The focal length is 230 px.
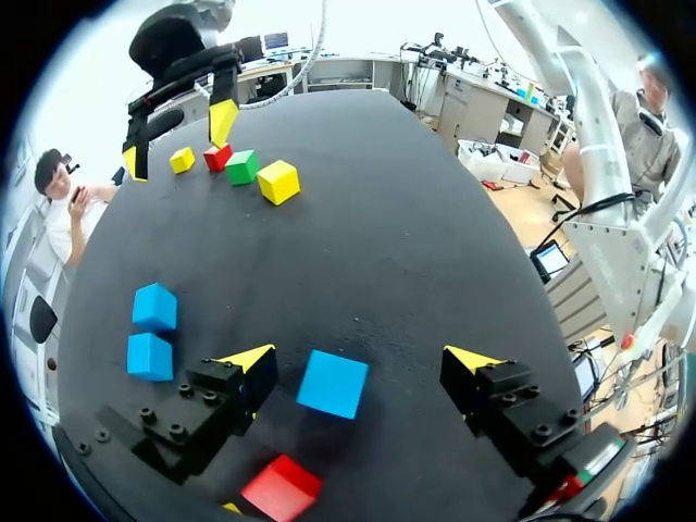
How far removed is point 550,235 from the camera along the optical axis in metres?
0.380

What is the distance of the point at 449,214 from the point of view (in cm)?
21.4

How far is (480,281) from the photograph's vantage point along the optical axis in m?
0.172

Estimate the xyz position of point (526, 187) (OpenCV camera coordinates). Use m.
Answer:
(1.571, -0.733, 1.617)

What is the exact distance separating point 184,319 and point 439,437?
0.685 feet

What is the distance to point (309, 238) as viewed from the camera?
0.192 meters

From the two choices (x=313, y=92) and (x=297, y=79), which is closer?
(x=297, y=79)

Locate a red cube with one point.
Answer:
(281, 487)

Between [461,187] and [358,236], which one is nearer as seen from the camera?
[358,236]

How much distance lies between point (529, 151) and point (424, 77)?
49.17 inches

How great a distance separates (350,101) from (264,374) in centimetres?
52.6

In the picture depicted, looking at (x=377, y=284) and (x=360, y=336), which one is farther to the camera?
(x=377, y=284)

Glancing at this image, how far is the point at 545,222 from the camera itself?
1358mm

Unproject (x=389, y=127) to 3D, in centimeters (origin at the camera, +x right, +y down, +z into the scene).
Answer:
(5.2, -22.9, 32.7)

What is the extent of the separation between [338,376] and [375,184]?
19.6 centimetres

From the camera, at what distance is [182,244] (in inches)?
7.38

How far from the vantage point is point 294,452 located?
0.333ft

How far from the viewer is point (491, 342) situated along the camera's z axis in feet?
0.472
